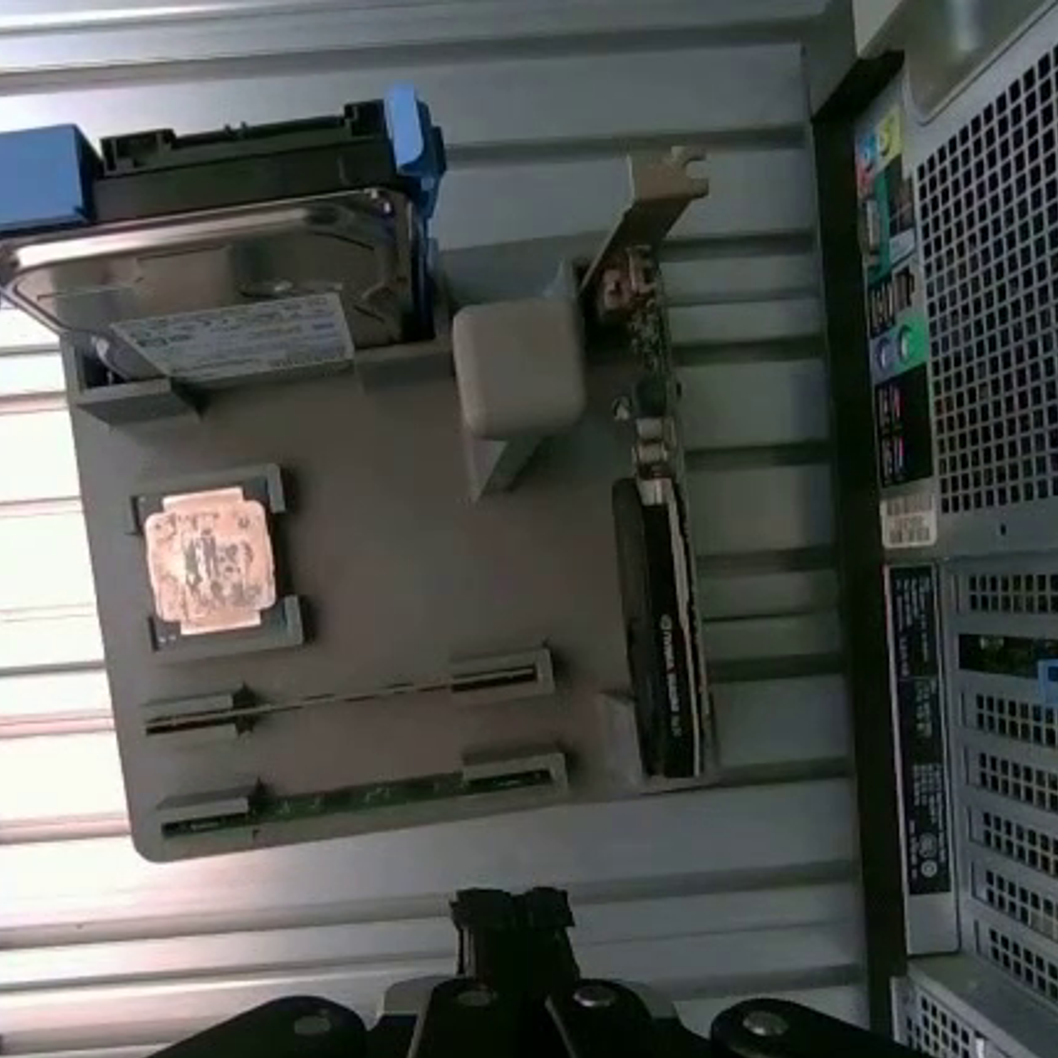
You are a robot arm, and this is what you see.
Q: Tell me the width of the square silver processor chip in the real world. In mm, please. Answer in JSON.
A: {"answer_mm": 43}
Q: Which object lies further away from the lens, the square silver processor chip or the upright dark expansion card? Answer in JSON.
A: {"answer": "square silver processor chip"}
